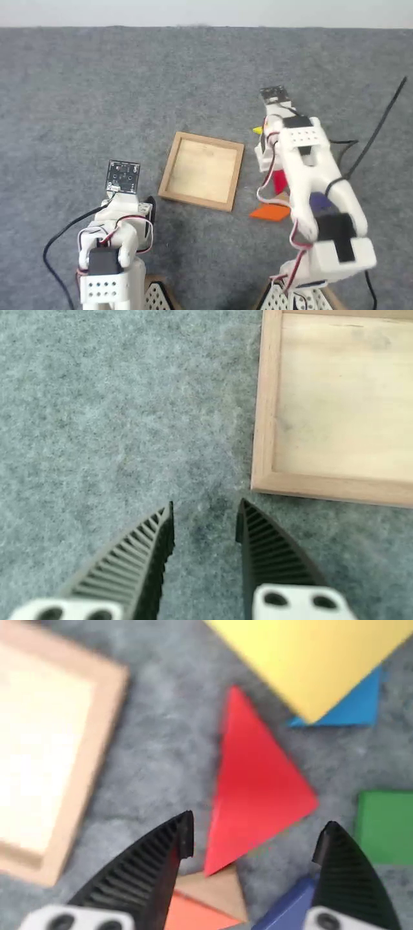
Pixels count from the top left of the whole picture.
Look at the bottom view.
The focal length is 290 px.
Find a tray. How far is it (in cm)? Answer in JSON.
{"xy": [97, 758], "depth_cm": 12.7}
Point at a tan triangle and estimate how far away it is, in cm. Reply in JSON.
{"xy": [217, 891], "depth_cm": 15.3}
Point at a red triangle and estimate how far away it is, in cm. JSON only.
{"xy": [254, 791], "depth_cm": 13.4}
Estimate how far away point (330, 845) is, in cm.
10.2
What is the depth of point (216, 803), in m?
0.138
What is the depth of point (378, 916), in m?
0.074
